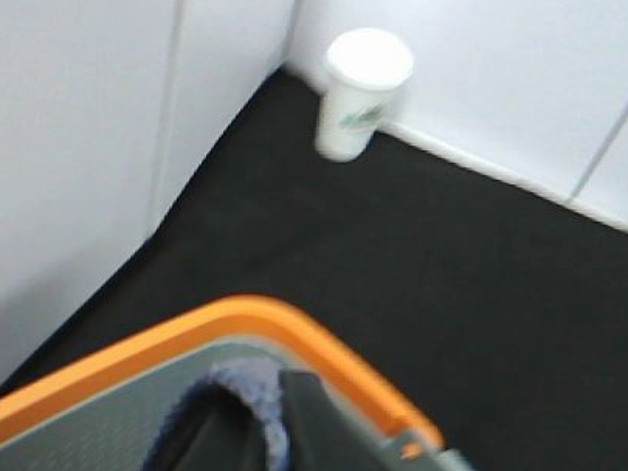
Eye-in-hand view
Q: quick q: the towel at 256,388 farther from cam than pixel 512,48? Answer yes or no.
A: No
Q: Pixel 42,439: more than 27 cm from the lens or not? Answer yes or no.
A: Yes
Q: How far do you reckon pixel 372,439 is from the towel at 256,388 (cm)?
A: Approx. 34.1 cm
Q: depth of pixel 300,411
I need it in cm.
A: Approx. 10.2 cm
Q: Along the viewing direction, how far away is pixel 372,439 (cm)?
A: Approx. 43.2 cm
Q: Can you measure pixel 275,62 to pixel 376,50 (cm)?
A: Approx. 11.8 cm
